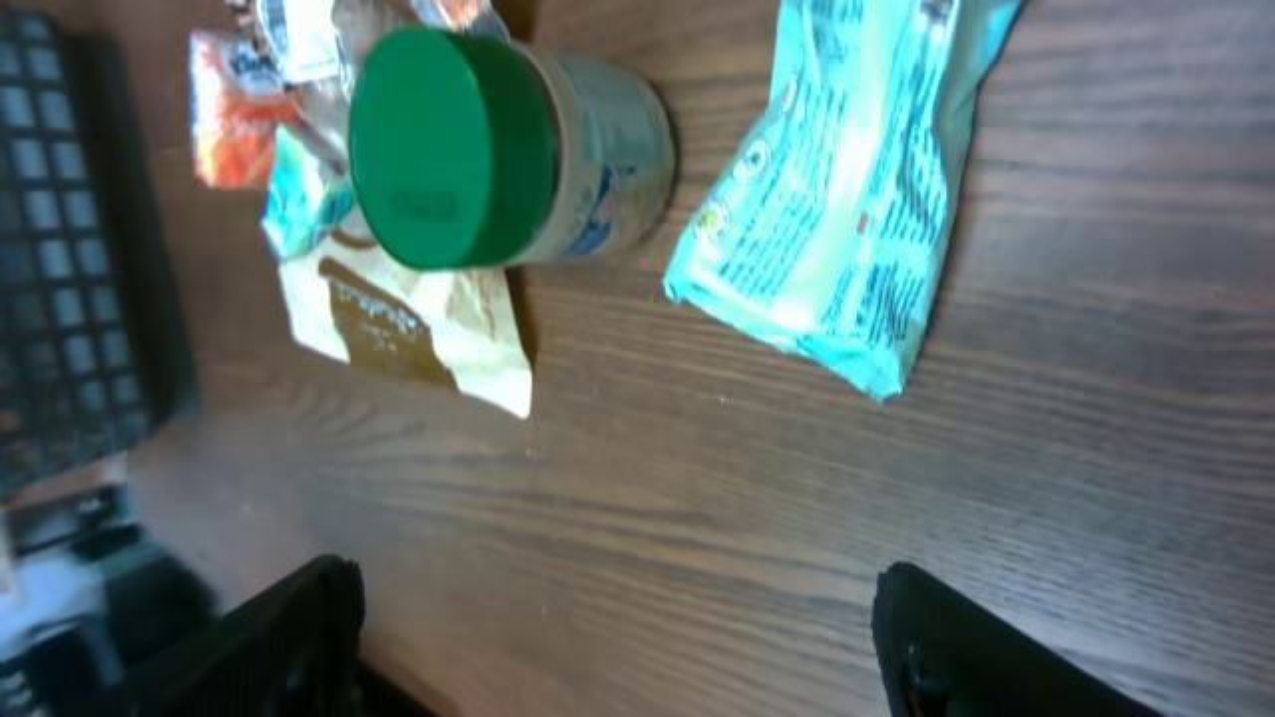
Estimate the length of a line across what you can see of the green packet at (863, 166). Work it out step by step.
Actual size ≈ 5.3 cm
Opposite edges: (758, 126), (955, 202)
Apparent size = √((955 - 758)² + (202 - 126)²) = 211 px
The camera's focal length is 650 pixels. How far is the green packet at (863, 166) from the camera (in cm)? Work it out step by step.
Distance from the camera = focal length · actual size / apparent size = 650 · 5.3 / 211 = 16.3 cm
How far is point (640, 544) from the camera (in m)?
0.270
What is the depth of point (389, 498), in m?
0.394
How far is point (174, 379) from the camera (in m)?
0.552
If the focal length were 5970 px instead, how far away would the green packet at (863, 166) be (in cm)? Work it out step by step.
Distance from the camera = focal length · actual size / apparent size = 5970 · 5.3 / 211 = 150.0 cm
